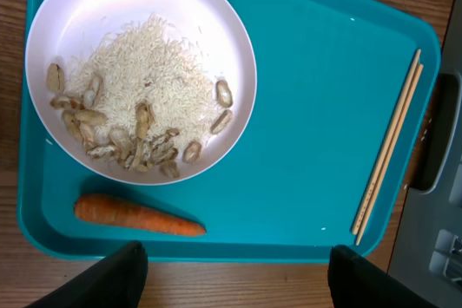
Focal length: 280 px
For alignment with the bowl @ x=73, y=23, the direction of travel is left.
The approach-axis offset between the TCP and the carrot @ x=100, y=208 is 13.0 centimeters.
Measured left/right from the fingertips, the carrot sits 12.1 centimeters left.
Measured along the approach axis, the fingertips are short of the bowl by 17.6 centimeters.
In the wrist camera frame, the gripper points at the bowl by going up.
